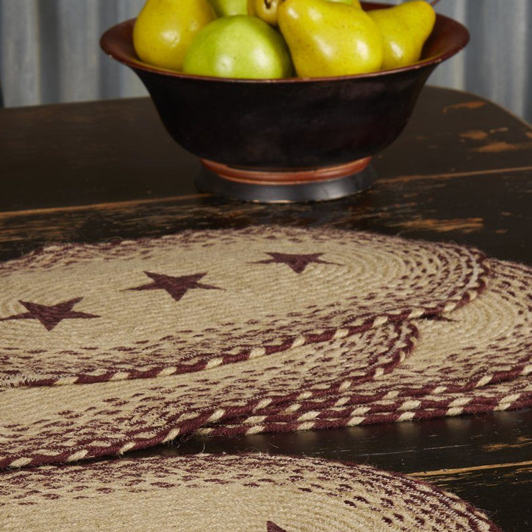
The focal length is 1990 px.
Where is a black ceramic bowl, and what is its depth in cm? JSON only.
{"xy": [287, 120], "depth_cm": 155.2}
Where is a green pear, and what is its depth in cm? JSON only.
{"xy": [171, 12], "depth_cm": 160.6}
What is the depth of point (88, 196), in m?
1.665
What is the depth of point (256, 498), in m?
1.144
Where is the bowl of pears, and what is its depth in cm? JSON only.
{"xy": [281, 75], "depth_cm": 155.5}
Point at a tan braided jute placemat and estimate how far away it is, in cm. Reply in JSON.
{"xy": [35, 415], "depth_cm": 123.7}
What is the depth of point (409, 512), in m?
1.125
